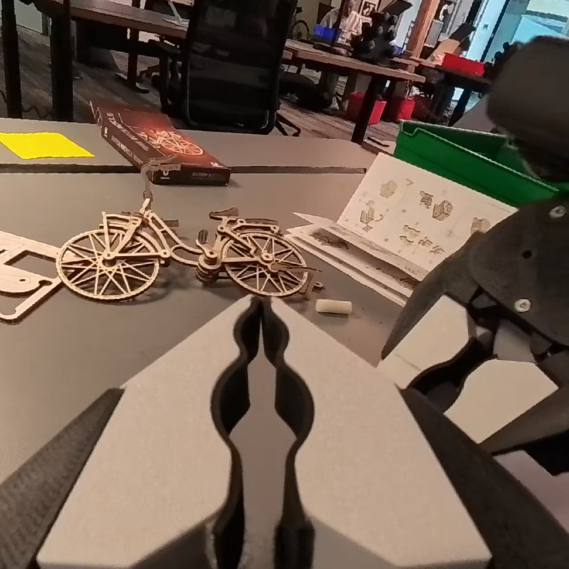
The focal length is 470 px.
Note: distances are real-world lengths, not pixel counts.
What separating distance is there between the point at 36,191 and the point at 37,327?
205 mm

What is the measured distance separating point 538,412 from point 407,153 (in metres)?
0.451

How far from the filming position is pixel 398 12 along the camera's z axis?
501.4cm

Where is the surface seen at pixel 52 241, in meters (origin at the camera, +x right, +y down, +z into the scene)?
(-0.174, -0.029, 0.351)

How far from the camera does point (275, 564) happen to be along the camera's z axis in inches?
6.81

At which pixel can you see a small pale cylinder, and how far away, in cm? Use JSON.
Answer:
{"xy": [333, 306], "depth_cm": 35.7}

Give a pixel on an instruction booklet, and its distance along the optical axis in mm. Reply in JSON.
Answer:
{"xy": [406, 230], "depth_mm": 493}

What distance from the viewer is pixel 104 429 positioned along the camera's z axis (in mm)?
82

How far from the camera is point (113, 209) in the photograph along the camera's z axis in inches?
16.86

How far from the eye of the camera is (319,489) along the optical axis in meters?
0.071

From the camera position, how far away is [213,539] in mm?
63

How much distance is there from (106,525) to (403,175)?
48.8 centimetres

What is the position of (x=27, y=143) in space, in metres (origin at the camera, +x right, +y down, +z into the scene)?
(-0.276, -0.145, 0.517)

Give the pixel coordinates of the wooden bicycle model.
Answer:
[184,258]

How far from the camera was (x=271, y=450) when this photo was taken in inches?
8.87

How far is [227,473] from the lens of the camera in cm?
7.4
